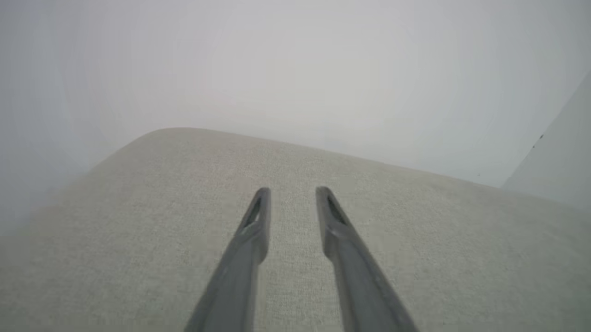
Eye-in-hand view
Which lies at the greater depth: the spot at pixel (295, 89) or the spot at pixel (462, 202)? the spot at pixel (295, 89)
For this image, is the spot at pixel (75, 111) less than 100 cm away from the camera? yes
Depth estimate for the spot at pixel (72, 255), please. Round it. 20 cm
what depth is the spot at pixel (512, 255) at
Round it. 29 cm
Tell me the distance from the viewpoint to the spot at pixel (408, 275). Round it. 24 cm
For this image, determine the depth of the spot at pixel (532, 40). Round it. 51 cm
